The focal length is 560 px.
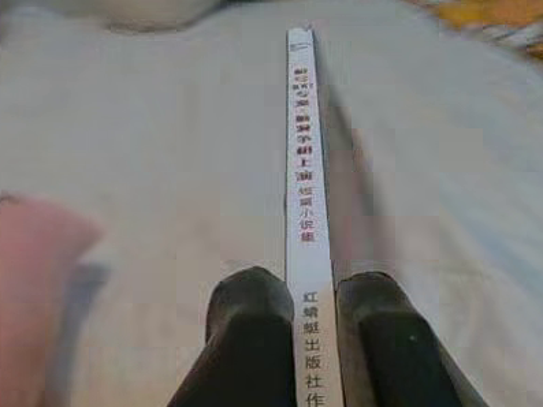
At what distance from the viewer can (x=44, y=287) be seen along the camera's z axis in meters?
0.303

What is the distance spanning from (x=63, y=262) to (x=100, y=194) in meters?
0.189

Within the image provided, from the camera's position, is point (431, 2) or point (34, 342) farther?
point (431, 2)

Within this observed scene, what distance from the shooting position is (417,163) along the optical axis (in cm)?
53.7

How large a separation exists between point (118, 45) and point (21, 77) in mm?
160

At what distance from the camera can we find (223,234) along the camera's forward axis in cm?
45.3

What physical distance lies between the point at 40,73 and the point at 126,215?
443 mm

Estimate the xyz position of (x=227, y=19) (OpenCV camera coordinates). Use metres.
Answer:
(-0.077, -0.319, 0.990)

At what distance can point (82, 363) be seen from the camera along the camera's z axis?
33.5cm

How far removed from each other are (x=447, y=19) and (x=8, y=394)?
879 mm

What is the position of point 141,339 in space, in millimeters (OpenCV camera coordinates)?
(-84, 88, 353)

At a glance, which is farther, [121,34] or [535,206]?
[121,34]

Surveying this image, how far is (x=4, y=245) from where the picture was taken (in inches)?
11.38

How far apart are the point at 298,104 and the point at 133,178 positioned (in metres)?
0.414

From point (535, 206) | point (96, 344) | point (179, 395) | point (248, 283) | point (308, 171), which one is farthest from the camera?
point (535, 206)

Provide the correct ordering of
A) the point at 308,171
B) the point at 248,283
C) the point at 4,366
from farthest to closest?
the point at 4,366
the point at 308,171
the point at 248,283

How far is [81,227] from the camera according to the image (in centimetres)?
37.7

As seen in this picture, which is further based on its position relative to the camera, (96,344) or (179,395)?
(96,344)

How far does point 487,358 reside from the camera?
1.072 ft

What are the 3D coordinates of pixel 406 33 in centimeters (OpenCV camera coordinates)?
(20.9, -26.3, 88.1)

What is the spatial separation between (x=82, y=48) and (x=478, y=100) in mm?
603

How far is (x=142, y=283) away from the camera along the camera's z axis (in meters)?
0.403

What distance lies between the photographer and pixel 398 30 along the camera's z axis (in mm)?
890
